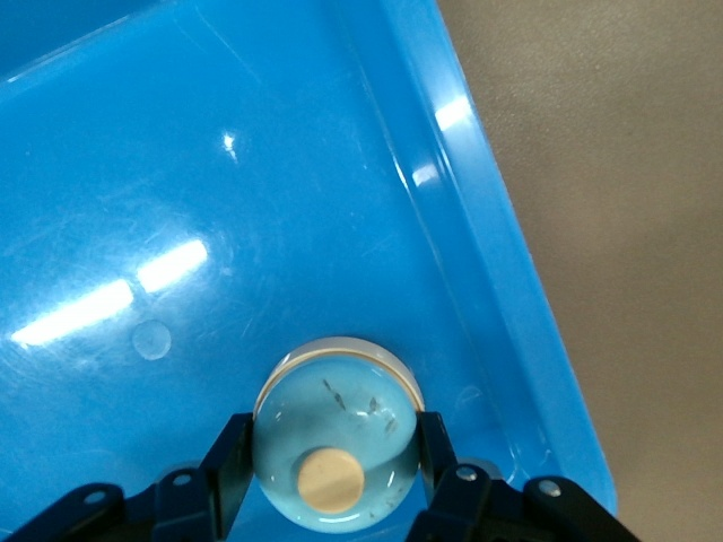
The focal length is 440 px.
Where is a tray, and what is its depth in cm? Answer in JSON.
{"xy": [226, 168], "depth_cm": 15.7}
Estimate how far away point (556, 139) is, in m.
0.156
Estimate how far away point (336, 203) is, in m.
0.158
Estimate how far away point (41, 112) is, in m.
0.157
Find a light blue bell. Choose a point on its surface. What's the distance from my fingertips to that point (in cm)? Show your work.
Where the fingertips would meet: at (335, 431), depth ~ 16.4 cm
Light blue bell: at (338, 443), depth ~ 13.0 cm
Ahead = object depth - fingertip depth = 13.0 - 16.4 = -3.4 cm
Right of the fingertips ~ 0.3 cm
Down from the fingertips ~ -0.9 cm
Distance = sqrt(ahead**2 + right**2 + down**2) = sqrt((-3.4)**2 + 0.3**2 + (-0.9)**2) = 3.5 cm
